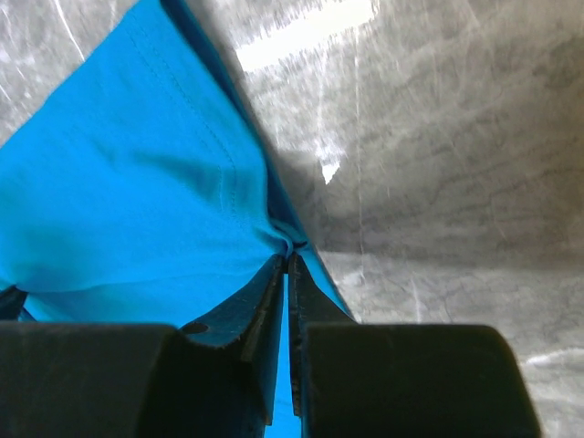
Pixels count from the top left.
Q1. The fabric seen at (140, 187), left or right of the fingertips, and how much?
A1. Left by 76 mm

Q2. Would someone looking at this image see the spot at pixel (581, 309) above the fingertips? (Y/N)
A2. N

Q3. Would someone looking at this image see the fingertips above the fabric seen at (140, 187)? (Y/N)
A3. N

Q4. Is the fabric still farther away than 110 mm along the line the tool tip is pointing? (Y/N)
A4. N

